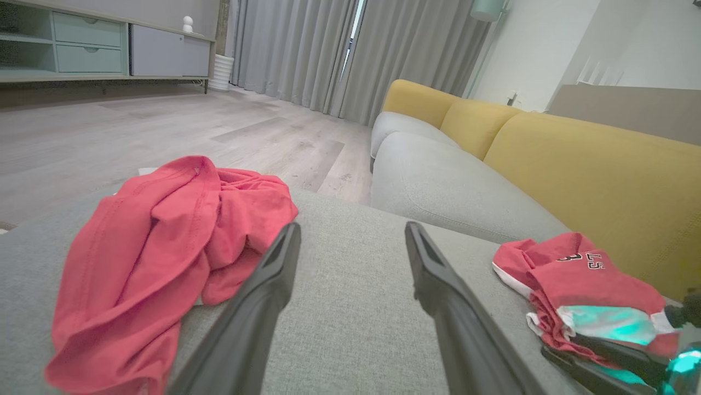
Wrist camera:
Q: Camera distance of the spot at pixel (82, 319)?
1. 58 mm
2. 248 mm
3. 94 mm
4. 153 mm
A: 4
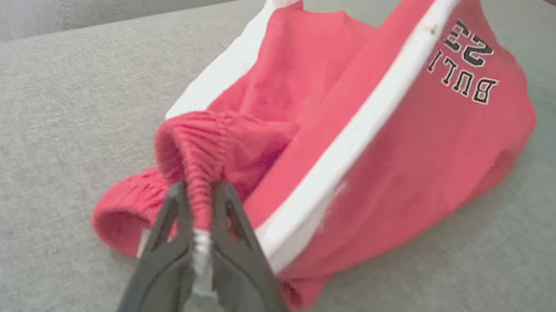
Q: Camera distance of the spot at pixel (415, 204)?
1. 112 mm
2. 195 mm
A: 2
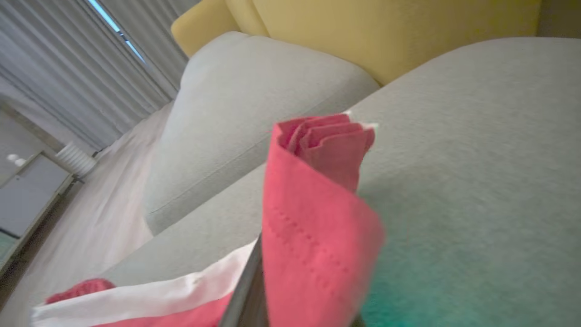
Q: Camera distance of the spot at pixel (501, 271)?
1. 179 mm
2. 105 mm
A: 2
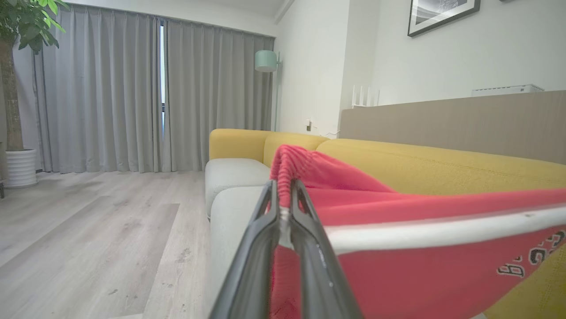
Q: Camera distance of the spot at pixel (422, 83)?
1. 4588 mm
2. 680 mm
3. 1285 mm
4. 2428 mm
A: 3
